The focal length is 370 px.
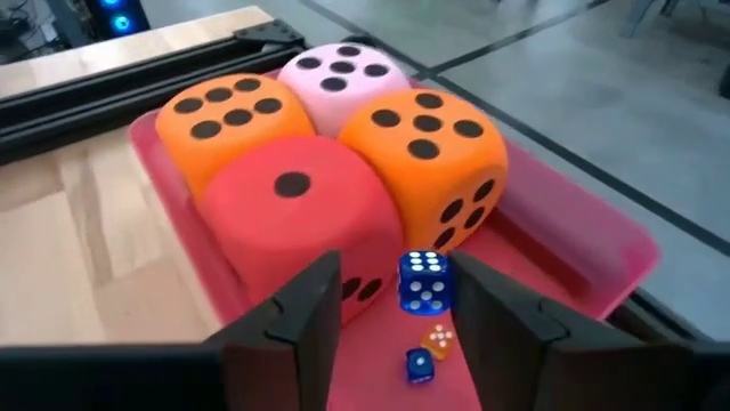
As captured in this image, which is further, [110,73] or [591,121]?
[591,121]

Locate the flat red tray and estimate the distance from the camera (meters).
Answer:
[570, 247], 0.221 meters

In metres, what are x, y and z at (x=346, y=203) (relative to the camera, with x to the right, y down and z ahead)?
(-0.008, 0.000, 0.167)

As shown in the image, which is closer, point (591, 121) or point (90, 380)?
point (90, 380)

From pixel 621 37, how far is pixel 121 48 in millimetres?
2929

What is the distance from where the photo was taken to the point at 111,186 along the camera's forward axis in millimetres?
289

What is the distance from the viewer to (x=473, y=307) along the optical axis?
86mm

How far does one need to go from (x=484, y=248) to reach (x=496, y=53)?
90.73 inches

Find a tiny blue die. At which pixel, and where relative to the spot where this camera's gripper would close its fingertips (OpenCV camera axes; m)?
(426, 283), offset (0.007, 0.005, -0.002)

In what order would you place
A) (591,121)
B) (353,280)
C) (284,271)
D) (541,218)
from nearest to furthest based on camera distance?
1. (284,271)
2. (353,280)
3. (541,218)
4. (591,121)

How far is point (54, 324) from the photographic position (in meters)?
0.214

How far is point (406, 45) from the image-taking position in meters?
2.283

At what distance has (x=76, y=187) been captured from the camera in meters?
0.287

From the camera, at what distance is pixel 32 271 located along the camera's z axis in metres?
0.237

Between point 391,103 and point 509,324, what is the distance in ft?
0.556

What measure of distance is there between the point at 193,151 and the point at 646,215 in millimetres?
1712

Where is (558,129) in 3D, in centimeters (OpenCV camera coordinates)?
(92.1, -34.6, 174.4)

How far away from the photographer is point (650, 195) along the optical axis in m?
1.478

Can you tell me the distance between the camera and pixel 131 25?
6.188 ft
